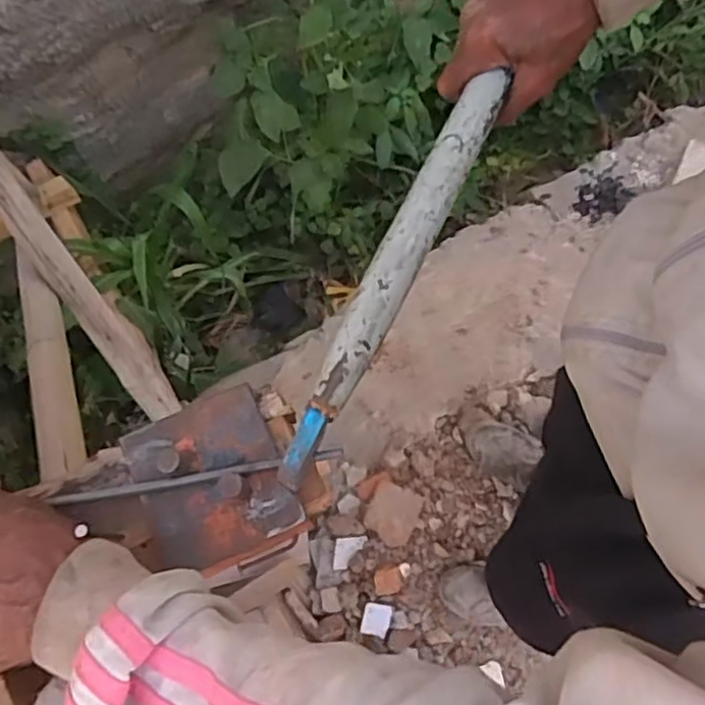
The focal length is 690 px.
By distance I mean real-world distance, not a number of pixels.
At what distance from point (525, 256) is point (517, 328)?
17.0 centimetres

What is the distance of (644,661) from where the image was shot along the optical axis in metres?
0.232

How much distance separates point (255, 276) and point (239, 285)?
0.320m

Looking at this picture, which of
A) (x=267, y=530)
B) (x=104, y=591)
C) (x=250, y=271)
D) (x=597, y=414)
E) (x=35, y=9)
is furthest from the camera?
(x=250, y=271)

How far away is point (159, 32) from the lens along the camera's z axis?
1.515 m

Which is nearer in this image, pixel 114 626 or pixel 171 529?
pixel 114 626

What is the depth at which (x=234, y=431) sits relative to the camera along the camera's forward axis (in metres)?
0.448

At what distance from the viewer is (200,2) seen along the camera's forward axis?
151.1 cm

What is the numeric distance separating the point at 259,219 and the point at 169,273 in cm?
29.7

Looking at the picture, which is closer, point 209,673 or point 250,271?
point 209,673

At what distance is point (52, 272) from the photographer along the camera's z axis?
1.117m

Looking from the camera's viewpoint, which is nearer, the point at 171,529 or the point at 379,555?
the point at 171,529

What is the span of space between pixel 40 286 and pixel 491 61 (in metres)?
0.852

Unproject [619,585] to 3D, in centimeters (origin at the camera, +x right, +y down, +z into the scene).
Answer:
(22.0, 19.2, 55.4)

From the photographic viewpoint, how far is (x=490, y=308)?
5.000 feet

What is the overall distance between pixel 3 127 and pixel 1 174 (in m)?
0.516

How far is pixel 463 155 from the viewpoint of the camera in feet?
1.558

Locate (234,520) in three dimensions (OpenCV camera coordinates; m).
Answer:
(-0.072, 0.105, 0.429)

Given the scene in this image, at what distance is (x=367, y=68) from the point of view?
1681mm

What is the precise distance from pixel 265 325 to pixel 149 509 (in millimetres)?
1679

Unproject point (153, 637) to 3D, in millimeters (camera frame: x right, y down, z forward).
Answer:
(-92, 133, 322)

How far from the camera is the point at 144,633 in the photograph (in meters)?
0.320

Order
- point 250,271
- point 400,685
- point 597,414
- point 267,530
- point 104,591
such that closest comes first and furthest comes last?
point 400,685 < point 104,591 < point 267,530 < point 597,414 < point 250,271
